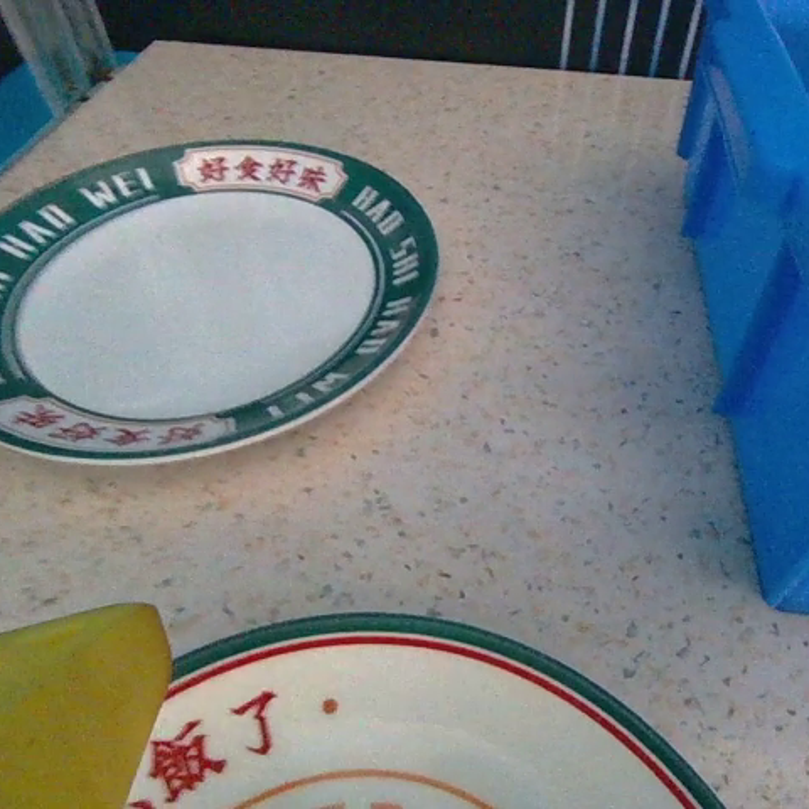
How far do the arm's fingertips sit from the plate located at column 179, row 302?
20.7cm

